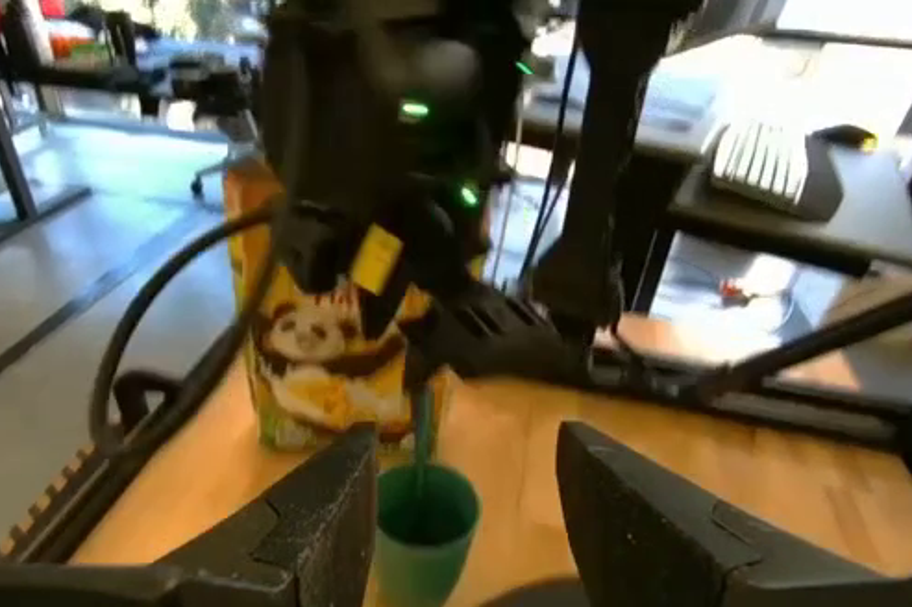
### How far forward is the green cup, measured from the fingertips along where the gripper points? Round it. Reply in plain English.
28 cm or so.

